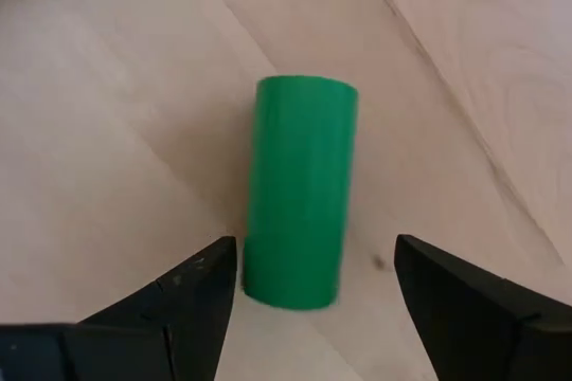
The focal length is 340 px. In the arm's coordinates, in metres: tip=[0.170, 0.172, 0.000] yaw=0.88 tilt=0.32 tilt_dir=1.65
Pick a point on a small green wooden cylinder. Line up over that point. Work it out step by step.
Small green wooden cylinder: pixel (300, 191)
Going straight down, the gripper lands at: (313, 253)
Error right in the picture ≈ -0.008 m
Error up in the picture ≈ 0.023 m
Picture right, in the arm's axes = (cos(yaw), sin(yaw)) = (cos(0.88), sin(0.88)) = (0.637, 0.771)
Picture up, in the arm's axes = (-sin(yaw), cos(yaw)) = (-0.771, 0.637)
Move = error right × picture right + error up × picture up = -0.008 × (0.637, 0.771) + 0.023 × (-0.771, 0.637) = (-0.023, 0.008) m
Target = tip + move = (0.170, 0.172) + (-0.023, 0.008) = (0.147, 0.180) m
Length of the move = √((-0.023)² + 0.008²) = 0.024 m
Lined up to begin with (within 0.02 m)? 0.024 ≥ 0.02, so no
